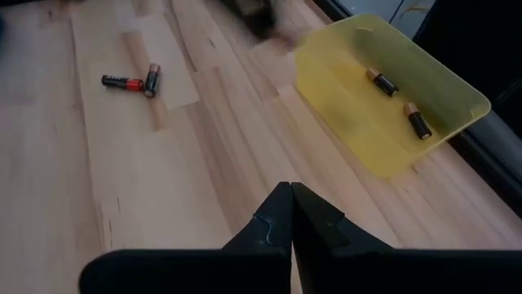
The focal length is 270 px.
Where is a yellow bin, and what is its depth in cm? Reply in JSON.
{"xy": [357, 44], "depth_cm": 35.9}
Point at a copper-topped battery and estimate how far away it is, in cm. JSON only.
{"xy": [376, 77], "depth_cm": 34.9}
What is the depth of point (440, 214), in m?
0.27
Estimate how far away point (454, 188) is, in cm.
28.3
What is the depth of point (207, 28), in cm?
40.9
